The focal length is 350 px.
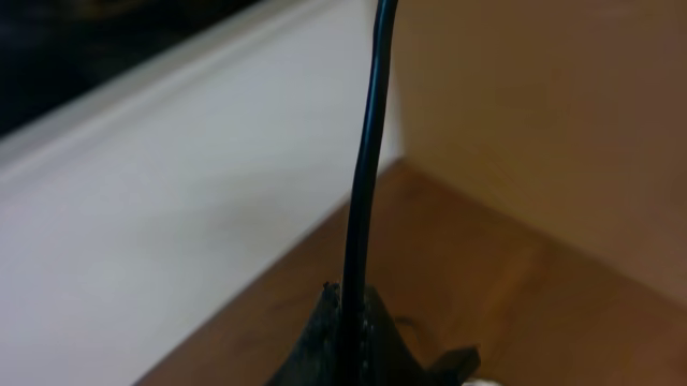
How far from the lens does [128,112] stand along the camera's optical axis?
36.4 cm

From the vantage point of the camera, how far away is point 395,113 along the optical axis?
630mm

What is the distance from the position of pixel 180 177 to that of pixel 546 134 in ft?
1.535

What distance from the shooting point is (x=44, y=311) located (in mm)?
393

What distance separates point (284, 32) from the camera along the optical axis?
0.447 meters

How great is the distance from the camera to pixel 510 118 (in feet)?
1.517

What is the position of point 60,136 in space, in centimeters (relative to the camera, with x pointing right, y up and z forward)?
(-27.0, 5.3, 33.3)

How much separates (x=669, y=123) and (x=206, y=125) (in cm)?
49.7

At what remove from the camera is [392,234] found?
0.631 meters

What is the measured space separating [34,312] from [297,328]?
0.330 metres

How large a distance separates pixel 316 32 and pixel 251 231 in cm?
32.0

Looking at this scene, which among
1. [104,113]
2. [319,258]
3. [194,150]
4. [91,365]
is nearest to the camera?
[104,113]

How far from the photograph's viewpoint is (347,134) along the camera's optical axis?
24.94 inches

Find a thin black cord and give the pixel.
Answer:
(360,193)

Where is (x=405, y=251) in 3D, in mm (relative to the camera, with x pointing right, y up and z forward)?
(112, -104, 603)

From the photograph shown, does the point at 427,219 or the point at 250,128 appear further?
the point at 427,219

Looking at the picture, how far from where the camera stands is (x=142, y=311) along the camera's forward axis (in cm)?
48.9

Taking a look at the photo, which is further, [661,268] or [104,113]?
[661,268]
